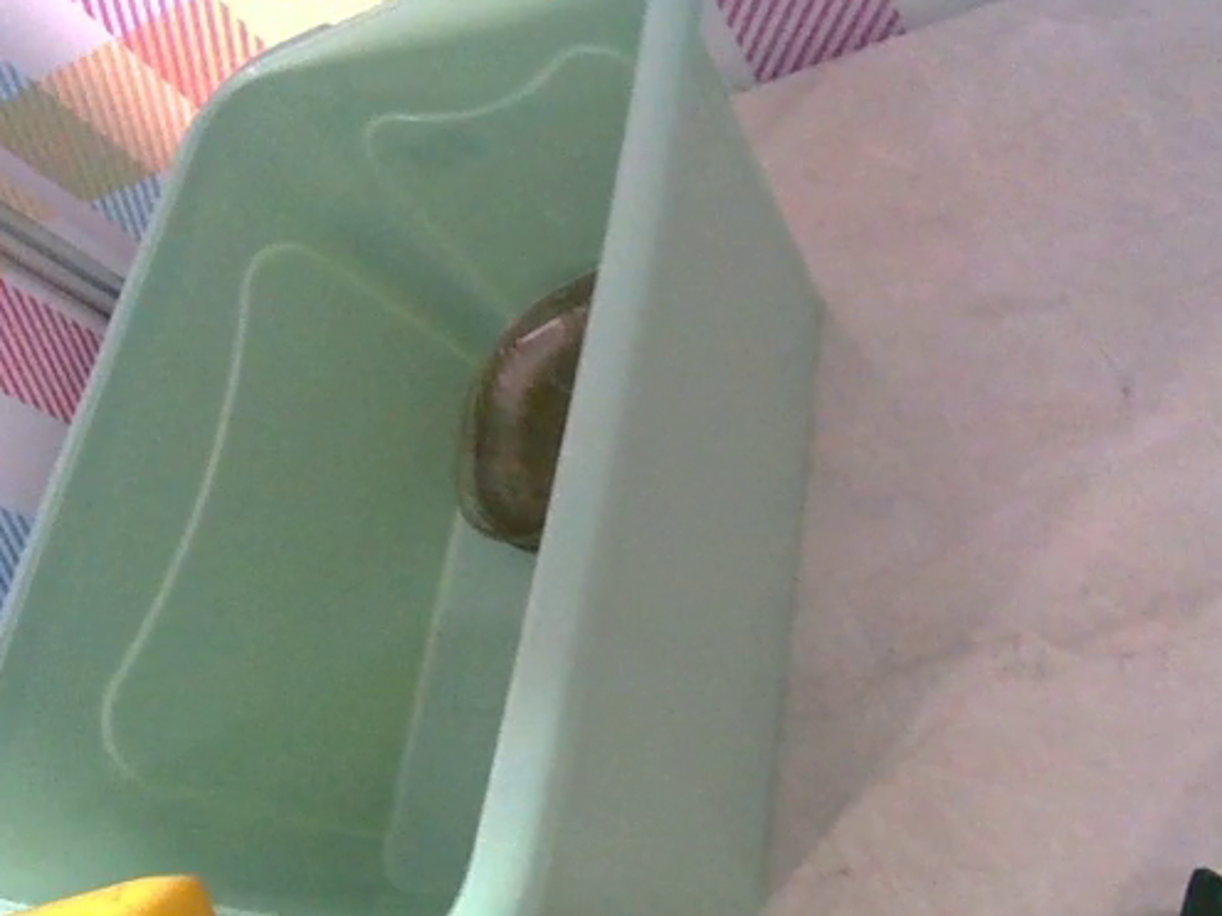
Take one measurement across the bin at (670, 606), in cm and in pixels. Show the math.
Physical span ≈ 28.8 cm
Edge pixels: (65, 453), (797, 527)
Apparent span = √((797 - 65)² + (527 - 453)²) = 736 px
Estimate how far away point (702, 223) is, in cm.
31.4
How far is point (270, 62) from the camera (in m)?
0.40
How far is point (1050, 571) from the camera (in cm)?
37.2
